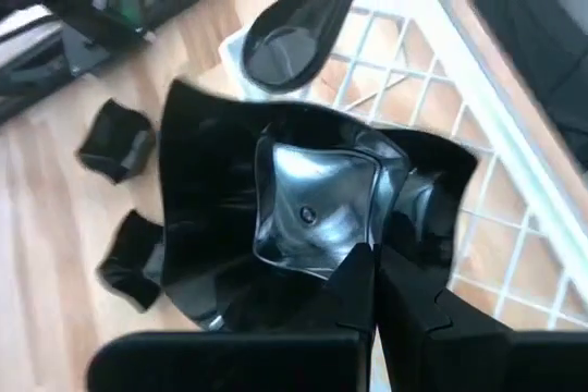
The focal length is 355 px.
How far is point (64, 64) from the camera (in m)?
0.486
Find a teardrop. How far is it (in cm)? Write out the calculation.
Location: (290, 39)
Edges: (255, 20), (330, 54)
Size in the image = sqrt((330 - 255)^2 + (54 - 20)^2) = 82 px
True size: about 5.3 cm
Depth = focal length * true size / size in the image = 355 * 5.3 / 82 = 22.9 cm
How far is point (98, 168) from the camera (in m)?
0.414
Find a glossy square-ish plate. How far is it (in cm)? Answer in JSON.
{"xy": [318, 212], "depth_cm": 12.9}
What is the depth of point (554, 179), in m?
0.189
